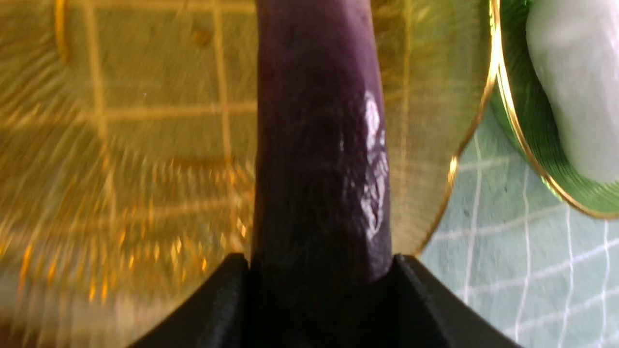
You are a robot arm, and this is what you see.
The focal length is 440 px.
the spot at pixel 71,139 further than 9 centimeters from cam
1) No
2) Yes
2
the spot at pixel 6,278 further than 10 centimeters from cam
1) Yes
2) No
1
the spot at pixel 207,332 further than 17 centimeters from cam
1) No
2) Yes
1
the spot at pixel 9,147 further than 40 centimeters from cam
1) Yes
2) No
2
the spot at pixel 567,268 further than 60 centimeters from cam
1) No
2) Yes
1
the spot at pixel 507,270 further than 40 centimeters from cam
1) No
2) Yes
1
